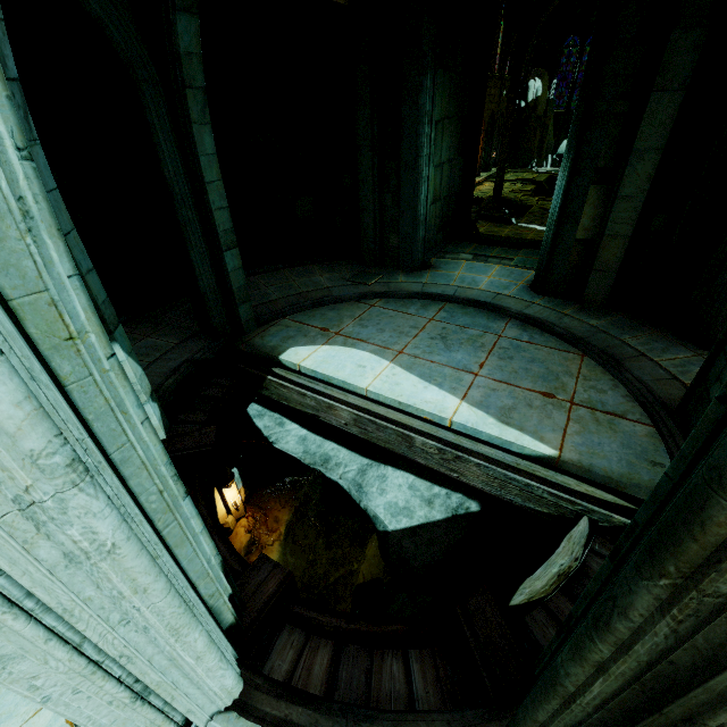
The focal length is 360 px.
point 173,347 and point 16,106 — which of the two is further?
point 173,347

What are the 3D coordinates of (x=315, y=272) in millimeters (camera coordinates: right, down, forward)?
(-1503, -2848, 11320)

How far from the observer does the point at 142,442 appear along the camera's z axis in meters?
2.19

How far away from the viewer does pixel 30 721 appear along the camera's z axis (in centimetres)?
309

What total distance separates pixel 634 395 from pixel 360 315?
5.73 m

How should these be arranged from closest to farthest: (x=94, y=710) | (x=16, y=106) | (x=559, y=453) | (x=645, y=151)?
(x=94, y=710) < (x=16, y=106) < (x=559, y=453) < (x=645, y=151)

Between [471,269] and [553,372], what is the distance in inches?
201

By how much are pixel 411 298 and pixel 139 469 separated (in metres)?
8.25

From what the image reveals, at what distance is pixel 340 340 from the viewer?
8.07 meters

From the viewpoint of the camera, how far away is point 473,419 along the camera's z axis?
232 inches

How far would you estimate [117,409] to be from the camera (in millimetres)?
1937

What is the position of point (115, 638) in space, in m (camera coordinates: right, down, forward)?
(-1.36, 1.51, 1.99)

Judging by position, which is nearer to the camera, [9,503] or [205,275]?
[9,503]

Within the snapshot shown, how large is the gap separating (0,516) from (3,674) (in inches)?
49.4

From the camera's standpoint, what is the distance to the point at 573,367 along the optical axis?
6.93 m

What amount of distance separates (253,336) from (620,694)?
796 centimetres

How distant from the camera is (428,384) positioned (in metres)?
6.68

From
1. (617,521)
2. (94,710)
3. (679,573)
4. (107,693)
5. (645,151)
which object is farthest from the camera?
(645,151)

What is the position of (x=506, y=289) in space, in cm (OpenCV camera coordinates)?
(383, -200, 976)

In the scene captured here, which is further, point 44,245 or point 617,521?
point 617,521

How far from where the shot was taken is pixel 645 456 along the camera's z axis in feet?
17.0

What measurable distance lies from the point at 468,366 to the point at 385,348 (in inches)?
68.8

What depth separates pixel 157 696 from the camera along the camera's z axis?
257cm
